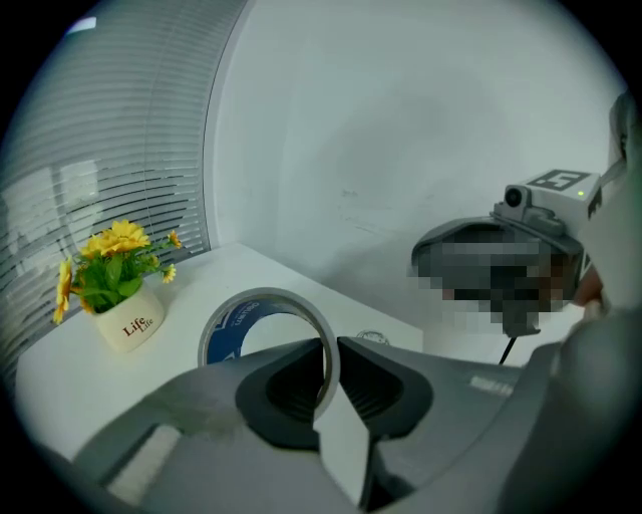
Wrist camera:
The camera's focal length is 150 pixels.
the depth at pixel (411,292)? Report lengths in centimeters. 47.5 centimeters.
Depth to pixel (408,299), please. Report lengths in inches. 19.2 inches.
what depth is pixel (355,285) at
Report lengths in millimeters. 575 millimeters.
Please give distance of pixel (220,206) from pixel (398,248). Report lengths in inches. 22.6 inches.
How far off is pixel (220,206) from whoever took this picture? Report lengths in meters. 0.399 meters.
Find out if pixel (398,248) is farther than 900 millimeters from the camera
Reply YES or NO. NO.
